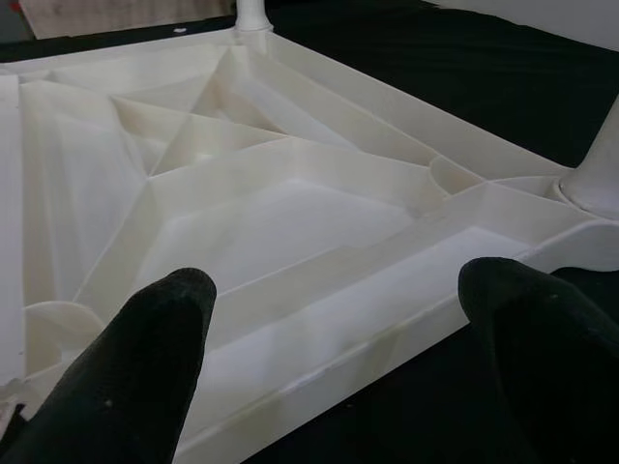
Query: Where along the depth axis is point 410,192, counting from the camera in cm? Tell me briefly.
Result: Roughly 24.0 cm from the viewpoint.
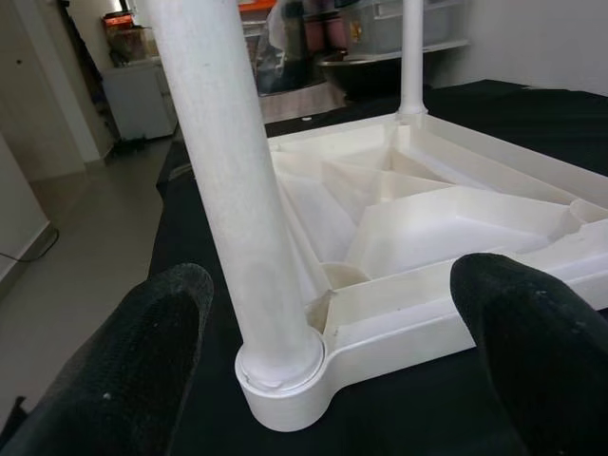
Query: Where along the depth axis is point 433,354, counting from the camera in cm? Tell me briefly.
Result: Roughly 23.8 cm from the viewpoint.
